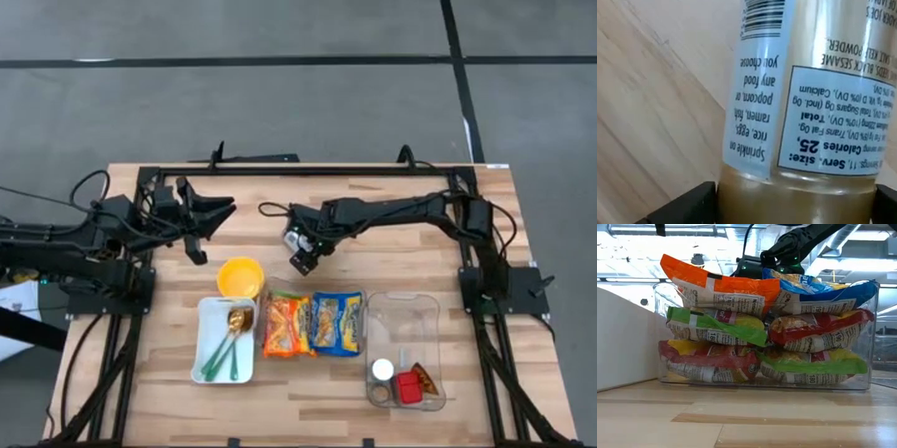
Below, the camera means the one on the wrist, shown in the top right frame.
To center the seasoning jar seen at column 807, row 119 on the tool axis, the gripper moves zero centimetres to the right and three centimetres up.
